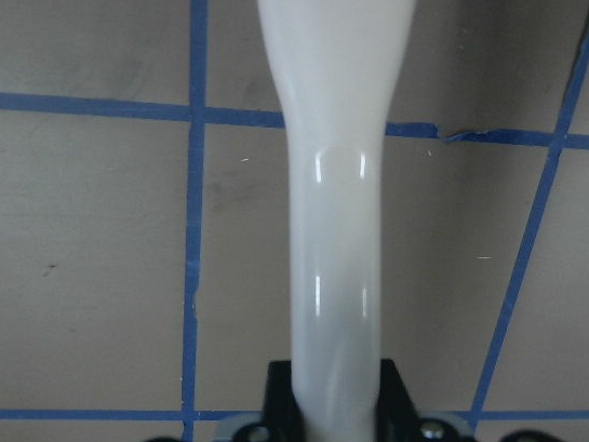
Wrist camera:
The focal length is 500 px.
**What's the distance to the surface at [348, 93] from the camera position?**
11.5 cm.

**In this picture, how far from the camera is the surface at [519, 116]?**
32.3 cm.

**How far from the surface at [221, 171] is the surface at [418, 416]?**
22.8 cm.

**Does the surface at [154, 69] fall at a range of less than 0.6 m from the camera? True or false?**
True.

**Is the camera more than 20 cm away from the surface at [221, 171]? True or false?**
True.

